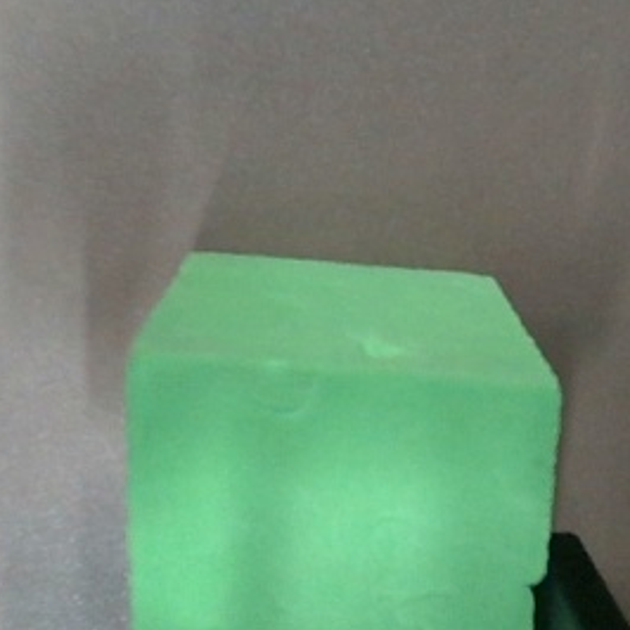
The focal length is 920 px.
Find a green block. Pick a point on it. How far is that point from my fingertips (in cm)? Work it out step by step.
Where the fingertips would meet: at (262, 579), depth ≈ 16.4 cm
Green block: at (346, 425), depth ≈ 12.3 cm
Ahead = object depth - fingertip depth = 12.3 - 16.4 = -4.1 cm
Right of the fingertips ≈ 1.4 cm
Down from the fingertips ≈ -3.6 cm
Straight-line distance = √(ahead² + right² + down²) = √((-4.1)² + 1.4² + (-3.6)²) = 5.6 cm
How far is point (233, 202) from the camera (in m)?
0.176
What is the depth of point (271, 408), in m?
0.123
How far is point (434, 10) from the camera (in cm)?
16.9
